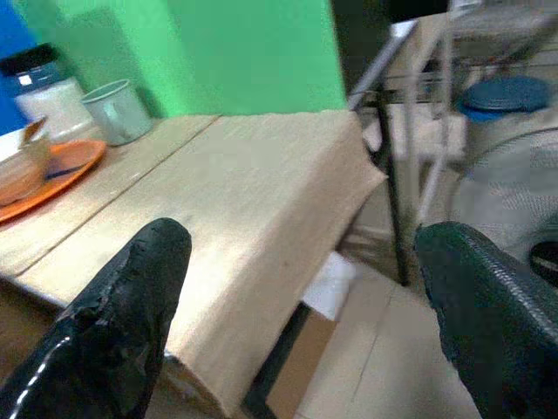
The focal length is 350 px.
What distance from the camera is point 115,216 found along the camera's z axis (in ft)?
1.250

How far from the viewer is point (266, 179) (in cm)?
36.0

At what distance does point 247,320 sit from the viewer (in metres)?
0.275

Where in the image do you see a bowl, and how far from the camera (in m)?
(20, 175), 0.475 m

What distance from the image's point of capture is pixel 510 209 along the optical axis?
685 millimetres

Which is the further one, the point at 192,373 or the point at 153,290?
the point at 192,373

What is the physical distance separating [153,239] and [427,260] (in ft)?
0.226

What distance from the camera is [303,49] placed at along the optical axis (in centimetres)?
40.9

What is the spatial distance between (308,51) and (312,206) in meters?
0.191

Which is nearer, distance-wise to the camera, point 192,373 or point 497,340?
point 497,340

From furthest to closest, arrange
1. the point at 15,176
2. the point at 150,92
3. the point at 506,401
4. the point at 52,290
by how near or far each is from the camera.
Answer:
the point at 150,92, the point at 15,176, the point at 52,290, the point at 506,401

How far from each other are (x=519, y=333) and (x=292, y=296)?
0.899 ft

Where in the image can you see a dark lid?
(29,59)

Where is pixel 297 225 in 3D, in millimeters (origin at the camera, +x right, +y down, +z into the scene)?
(17, 18, 324)

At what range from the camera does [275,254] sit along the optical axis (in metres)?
0.302

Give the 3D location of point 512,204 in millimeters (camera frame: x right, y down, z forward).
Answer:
(453, -1, 683)

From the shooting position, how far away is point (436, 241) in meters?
0.088

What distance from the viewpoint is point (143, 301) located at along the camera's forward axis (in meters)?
0.069

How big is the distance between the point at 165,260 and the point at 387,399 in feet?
2.875
